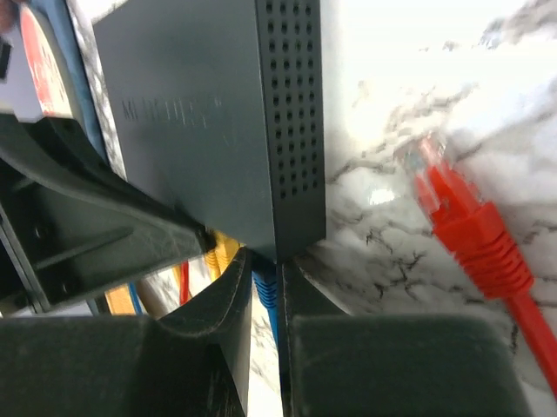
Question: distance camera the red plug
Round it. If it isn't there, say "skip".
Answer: ~8 cm

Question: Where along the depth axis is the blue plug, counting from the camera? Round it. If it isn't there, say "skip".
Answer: ~14 cm

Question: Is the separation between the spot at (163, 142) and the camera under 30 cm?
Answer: yes

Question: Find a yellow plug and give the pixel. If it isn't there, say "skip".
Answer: (221, 249)

